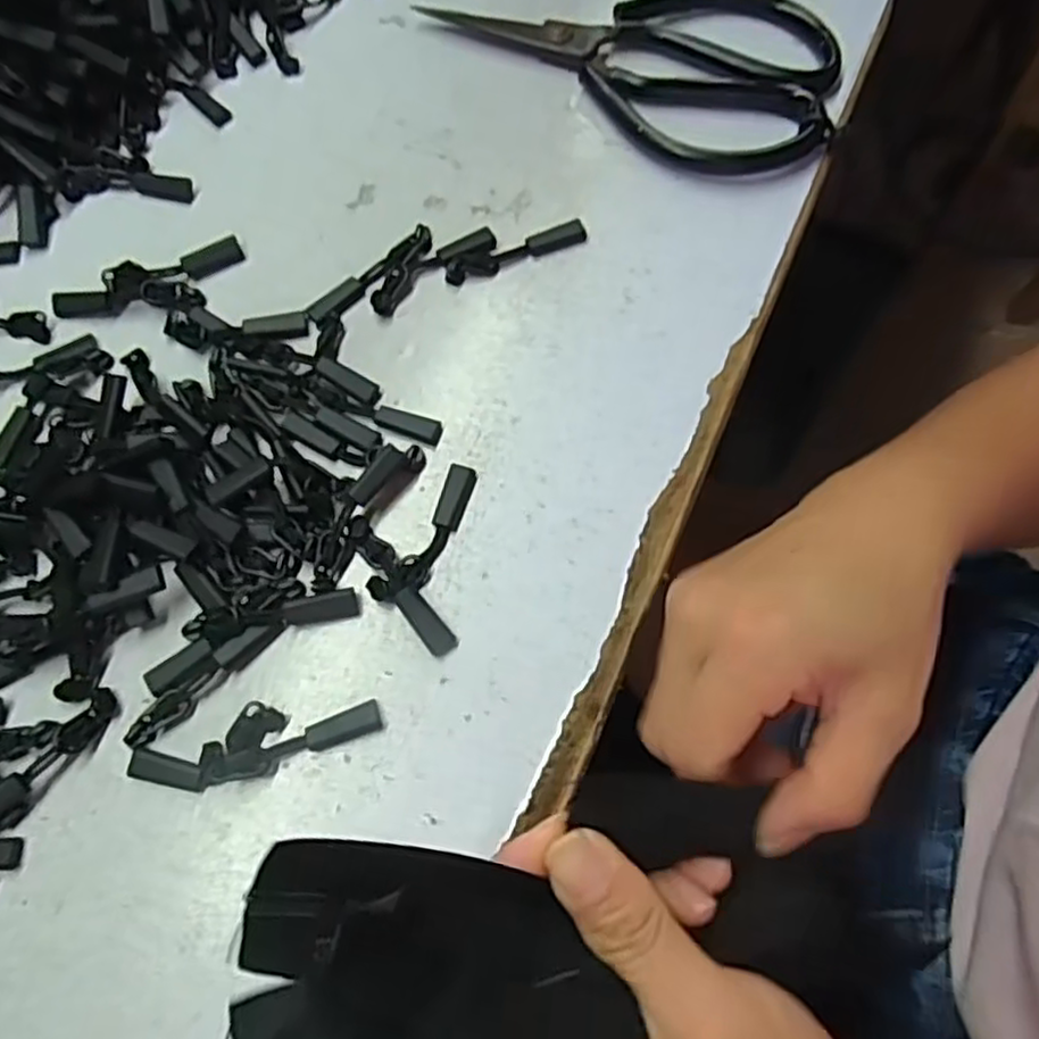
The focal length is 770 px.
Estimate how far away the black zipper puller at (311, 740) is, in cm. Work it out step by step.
Endpoints: (200, 768), (384, 722)
True size ≈ 6.0 cm
Apparent size = √((384 - 200)² + (768 - 722)²) = 190 px
Distance = focal length · true size / apparent size = 770 · 6.0 / 190 = 24.3 cm
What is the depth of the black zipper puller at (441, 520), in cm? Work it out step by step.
Endpoints: (470, 468), (409, 584)
True size ≈ 4.5 cm
Apparent size = √((470 - 409)² + (584 - 468)²) = 131 px
Distance = focal length · true size / apparent size = 770 · 4.5 / 131 = 26.5 cm
